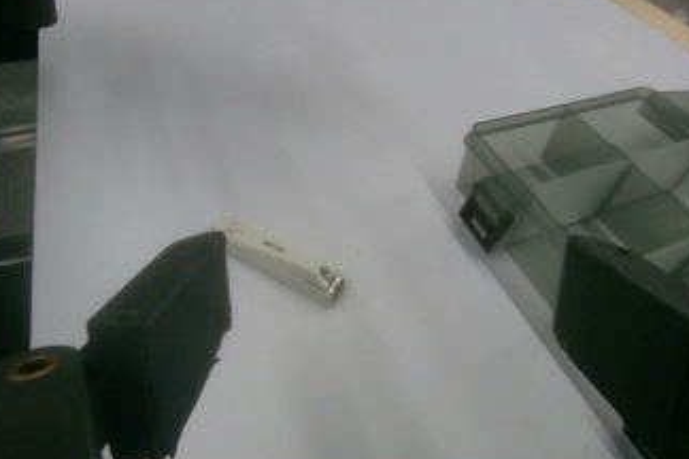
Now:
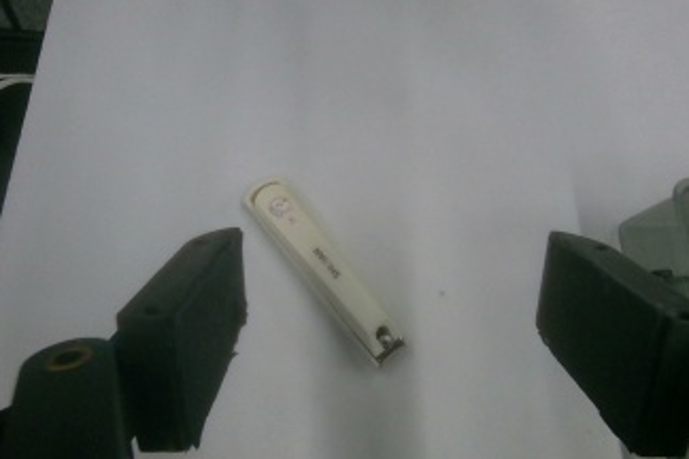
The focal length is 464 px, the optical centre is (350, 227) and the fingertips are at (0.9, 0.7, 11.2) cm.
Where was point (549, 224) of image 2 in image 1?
[413, 195]
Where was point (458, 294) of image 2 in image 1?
[371, 251]
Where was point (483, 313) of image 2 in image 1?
[392, 256]
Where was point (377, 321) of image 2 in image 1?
[318, 264]
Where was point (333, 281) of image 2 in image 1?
[281, 254]
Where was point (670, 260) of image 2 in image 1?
[487, 192]
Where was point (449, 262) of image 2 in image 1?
[357, 232]
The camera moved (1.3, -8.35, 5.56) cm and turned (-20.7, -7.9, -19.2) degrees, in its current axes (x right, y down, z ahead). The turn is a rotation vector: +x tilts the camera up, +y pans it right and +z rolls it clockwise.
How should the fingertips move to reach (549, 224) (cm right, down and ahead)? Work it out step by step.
Match in image 1: (413, 195)
Lens distortion: small
Without the rotation = (413, 195) rotated by (20.7, 7.9, 19.2) degrees = (526, 52)
Shift in y = 52 − 224 = -172 px
Pixels from centre = 52 − 227 = -175 px
Depth = (focal length × move down − pixels from centre × move ahead) / shift = (464 × (-8.35) − (-175) × 5.56) / (-172) = (-3874.4 − (-973)) / (-172) = -2901.4 / (-172) = 16.9 cm
Right of the camera = (x − centre x) × depth / focal length = (549 − 350) × 16.9 / 464 = 7.2 cm
Down from the camera = (y − centre y) × depth / focal length = (224 − 227) × 16.9 / 464 = -0.1 cm
From the fingertips = (right, down, depth) − fingertips = (7.2, -0.1, 16.9) − (0.9, 0.7, 11.2) = (6.3, -0.8, 5.7) cm
Between the fingers? no
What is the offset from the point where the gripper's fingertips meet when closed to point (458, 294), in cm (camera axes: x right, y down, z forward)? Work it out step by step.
Match in image 1: (371, 251)
Lens distortion: small
Without the rotation = (371, 251) rotated by (20.7, 7.9, 19.2) degrees = (457, 98)
Shift in y = 98 − 294 = -196 px
Pixels from centre = 98 − 227 = -129 px
Depth = (focal length × move down − pixels from centre × move ahead) / shift = (464 × (-8.35) − (-129) × 5.56) / (-196) = (-3874.4 − (-717.24)) / (-196) = -3157.16 / (-196) = 16.1 cm
Right of the camera = (x − centre x) × depth / focal length = (458 − 350) × 16.1 / 464 = 3.7 cm
Down from the camera = (y − centre y) × depth / focal length = (294 − 227) × 16.1 / 464 = 2.3 cm
From the fingertips = (right, down, depth) − fingertips = (3.7, 2.3, 16.1) − (0.9, 0.7, 11.2) = (2.8, 1.6, 4.9) cm
Between the fingers? no
